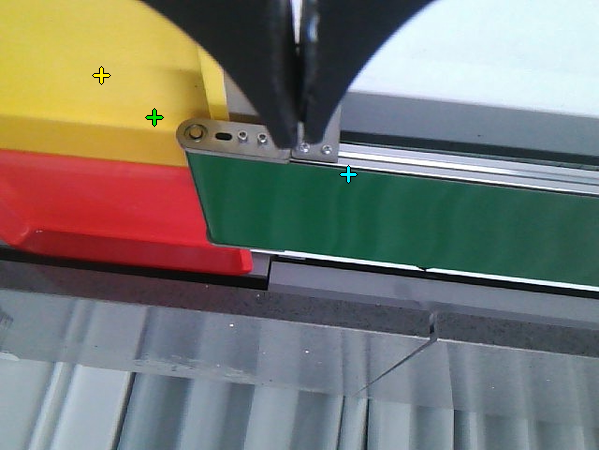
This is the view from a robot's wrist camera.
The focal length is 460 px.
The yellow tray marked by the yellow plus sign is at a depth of 14.1 inches.
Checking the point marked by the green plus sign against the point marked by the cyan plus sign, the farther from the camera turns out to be the point marked by the green plus sign.
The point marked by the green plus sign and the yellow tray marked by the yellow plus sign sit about 2.1 inches from each other.
